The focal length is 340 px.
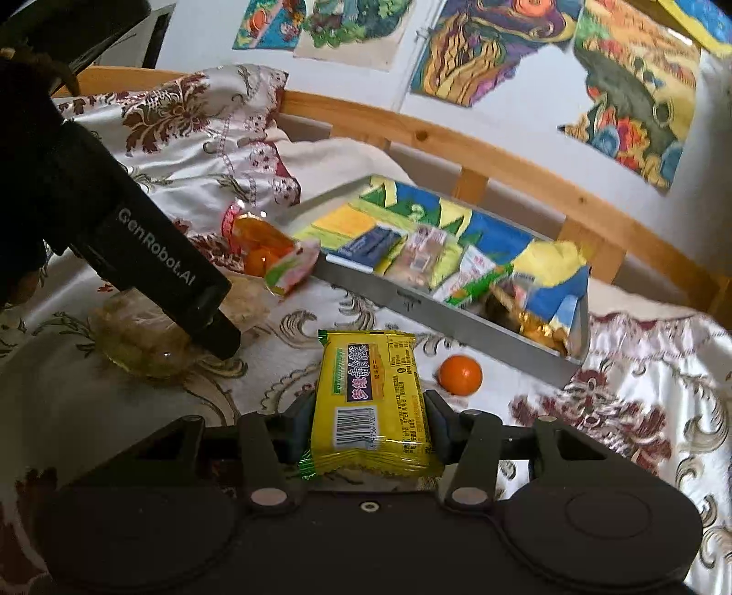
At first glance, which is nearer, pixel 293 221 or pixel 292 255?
pixel 292 255

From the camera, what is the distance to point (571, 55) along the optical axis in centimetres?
38.9

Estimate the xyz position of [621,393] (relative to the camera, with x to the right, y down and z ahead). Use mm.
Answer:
(240, 74, 258)

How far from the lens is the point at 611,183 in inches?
17.57

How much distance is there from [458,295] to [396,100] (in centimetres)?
47.0

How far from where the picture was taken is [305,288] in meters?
0.309

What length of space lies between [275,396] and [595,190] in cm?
58.0

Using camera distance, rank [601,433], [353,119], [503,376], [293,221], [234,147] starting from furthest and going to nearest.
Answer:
[353,119], [234,147], [293,221], [503,376], [601,433]

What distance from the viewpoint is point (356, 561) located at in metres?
0.042

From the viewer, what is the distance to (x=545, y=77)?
430 mm

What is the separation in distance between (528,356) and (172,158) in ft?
1.649

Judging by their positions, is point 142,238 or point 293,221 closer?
point 142,238

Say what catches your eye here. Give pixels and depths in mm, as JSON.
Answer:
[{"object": "yellow wrapped snack bar", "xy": [371, 403], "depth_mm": 131}]

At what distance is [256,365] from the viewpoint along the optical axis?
0.691 feet

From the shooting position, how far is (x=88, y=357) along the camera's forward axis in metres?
0.148

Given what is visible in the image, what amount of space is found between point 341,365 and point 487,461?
9.6 centimetres

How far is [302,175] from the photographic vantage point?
46.2cm

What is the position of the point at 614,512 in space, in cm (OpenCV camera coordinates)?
(4.4, 3.5, 4.2)
